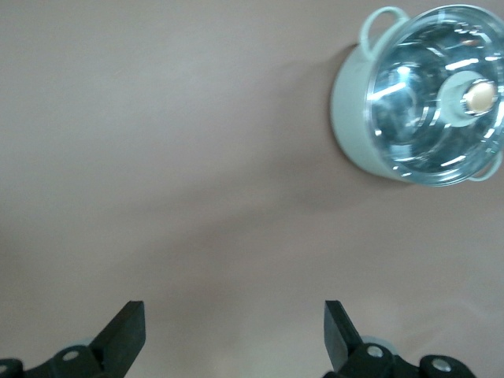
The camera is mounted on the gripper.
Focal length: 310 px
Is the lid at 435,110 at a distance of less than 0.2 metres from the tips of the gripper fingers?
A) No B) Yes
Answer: A)
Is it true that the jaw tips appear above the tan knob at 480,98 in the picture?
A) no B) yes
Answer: A)
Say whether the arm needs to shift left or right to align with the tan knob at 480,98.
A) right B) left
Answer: A)
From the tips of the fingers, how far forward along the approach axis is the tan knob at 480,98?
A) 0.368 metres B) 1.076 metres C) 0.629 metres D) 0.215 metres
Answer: D)
